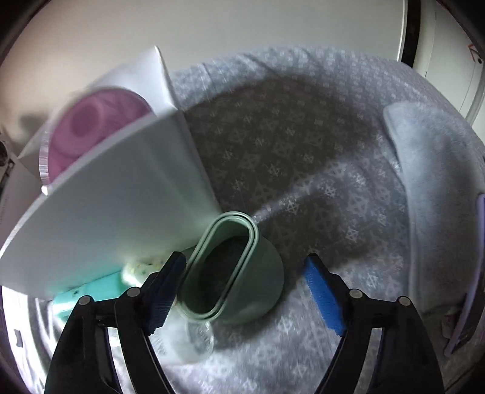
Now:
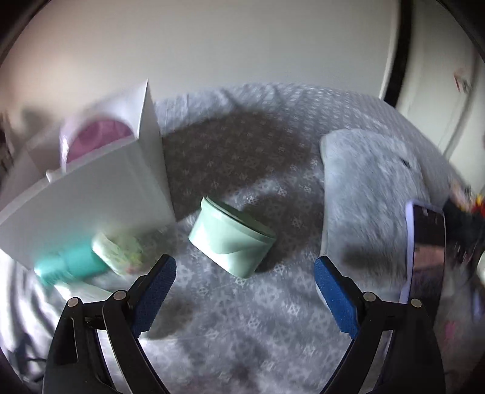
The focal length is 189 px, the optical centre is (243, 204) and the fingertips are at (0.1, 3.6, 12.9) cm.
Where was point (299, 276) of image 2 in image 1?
[389, 287]
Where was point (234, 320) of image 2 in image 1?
[324, 351]
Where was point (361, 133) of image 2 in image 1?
[425, 108]
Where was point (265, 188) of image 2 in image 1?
[339, 174]
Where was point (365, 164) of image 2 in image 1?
[443, 148]
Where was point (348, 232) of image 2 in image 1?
[442, 233]
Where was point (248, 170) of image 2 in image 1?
[312, 149]
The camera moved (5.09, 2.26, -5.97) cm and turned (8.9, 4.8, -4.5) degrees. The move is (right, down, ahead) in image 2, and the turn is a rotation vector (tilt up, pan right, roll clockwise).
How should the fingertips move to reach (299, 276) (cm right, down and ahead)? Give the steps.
Same point in image 1: (389, 287)
Lens distortion: too large to triangulate
Depth by eye ≈ 16.5 cm
Right of the camera ≈ 5.3 cm
Down from the camera ≈ 6.9 cm
From the fingertips = (right, down, depth) - fingertips = (5.3, 6.9, 16.5) - (0.1, 3.6, 12.9) = (5.2, 3.3, 3.6) cm
Between the fingers? no
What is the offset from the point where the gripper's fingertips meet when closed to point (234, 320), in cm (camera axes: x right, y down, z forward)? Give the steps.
Same point in image 1: (324, 351)
Lens distortion: too large to triangulate
Depth by eye ≈ 14.1 cm
Right of the camera ≈ -0.8 cm
Down from the camera ≈ 10.1 cm
From the fingertips = (right, down, depth) - fingertips = (-0.8, 10.1, 14.1) - (0.1, 3.6, 12.9) = (-0.9, 6.5, 1.2) cm
Between the fingers? no
